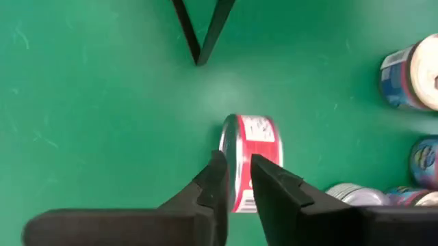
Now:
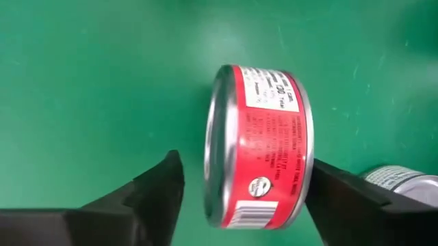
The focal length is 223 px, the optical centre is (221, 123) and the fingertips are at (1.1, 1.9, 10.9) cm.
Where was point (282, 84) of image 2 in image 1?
[265, 126]
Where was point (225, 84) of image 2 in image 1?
[233, 126]
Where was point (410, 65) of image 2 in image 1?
[356, 111]
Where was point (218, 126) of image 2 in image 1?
[230, 150]
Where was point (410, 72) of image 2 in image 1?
[356, 116]
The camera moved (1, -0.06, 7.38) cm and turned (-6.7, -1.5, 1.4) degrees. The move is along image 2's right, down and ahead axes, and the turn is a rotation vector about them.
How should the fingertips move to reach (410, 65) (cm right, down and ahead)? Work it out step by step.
In image 1: (356, 111)
Lens distortion: small
Corrected for the turn = (356, 111) rotated by (6.7, 1.5, -1.4) degrees = (365, 81)
Disparity in x = 365 - 410 = -45 px
Pixels from centre = 365 - 221 = 144 px
Depth = (focal length * move right - pixels from centre * move ahead) / disparity = (223 * 1 - 144 * 7.38) / (-45) = (223 - 1062.72) / (-45) = -839.72 / (-45) = 18.7 cm
Right of the camera ≈ 16.1 cm
Down from the camera ≈ -4.9 cm
Offset = (right, down, depth) - fingertips = (16.1, -4.9, 18.7) - (1.1, 1.9, 10.9) = (15.0, -6.8, 7.8) cm
Would the fingertips close on that exact spot? no
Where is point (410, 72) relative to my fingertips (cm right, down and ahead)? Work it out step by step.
In image 1: (356, 116)
Lens distortion: small
Corrected for the turn = (356, 116) rotated by (6.7, 1.5, -1.4) degrees = (365, 86)
Disparity in x = 365 - 410 = -45 px
Pixels from centre = 365 - 221 = 144 px
Depth = (focal length * move right - pixels from centre * move ahead) / disparity = (223 * 1 - 144 * 7.38) / (-45) = (223 - 1062.72) / (-45) = -839.72 / (-45) = 18.7 cm
Right of the camera ≈ 16.1 cm
Down from the camera ≈ -4.3 cm
Offset = (right, down, depth) - fingertips = (16.1, -4.3, 18.7) - (1.1, 1.9, 10.9) = (15.0, -6.2, 7.8) cm
Would the fingertips close on that exact spot? no
